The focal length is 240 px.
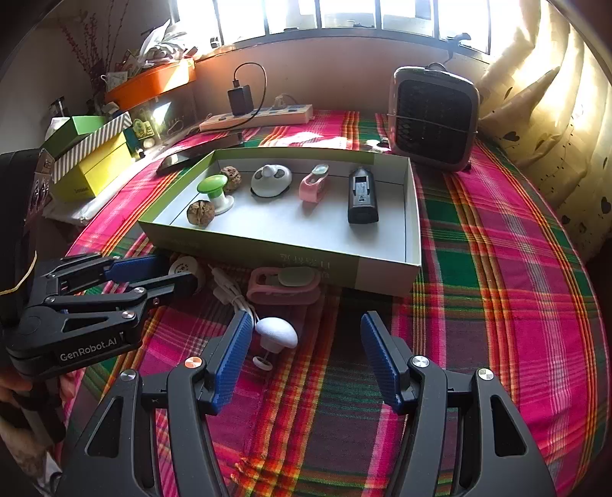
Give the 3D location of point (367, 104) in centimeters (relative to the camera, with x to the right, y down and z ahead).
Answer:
(15.5, -37.1, 47.2)

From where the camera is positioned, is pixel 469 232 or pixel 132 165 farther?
pixel 132 165

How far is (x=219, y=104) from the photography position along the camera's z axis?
0.559 metres

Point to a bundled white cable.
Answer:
[230, 291]

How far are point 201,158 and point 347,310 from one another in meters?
0.334

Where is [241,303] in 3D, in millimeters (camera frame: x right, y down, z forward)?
(-41, 31, 150)

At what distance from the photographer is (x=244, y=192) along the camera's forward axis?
0.253 metres

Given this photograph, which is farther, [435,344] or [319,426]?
[435,344]

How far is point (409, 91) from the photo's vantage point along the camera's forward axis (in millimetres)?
209

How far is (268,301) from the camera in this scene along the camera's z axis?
0.154m

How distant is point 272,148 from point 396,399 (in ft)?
0.865

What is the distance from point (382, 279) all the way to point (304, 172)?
0.570 ft

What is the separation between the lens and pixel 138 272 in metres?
0.157

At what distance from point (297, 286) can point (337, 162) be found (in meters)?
0.162

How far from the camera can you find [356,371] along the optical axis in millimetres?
125

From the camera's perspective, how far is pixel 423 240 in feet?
0.611

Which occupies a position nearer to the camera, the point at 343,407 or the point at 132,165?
the point at 343,407

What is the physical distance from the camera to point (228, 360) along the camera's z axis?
80 mm

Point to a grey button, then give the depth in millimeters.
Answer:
(297, 276), 146 millimeters
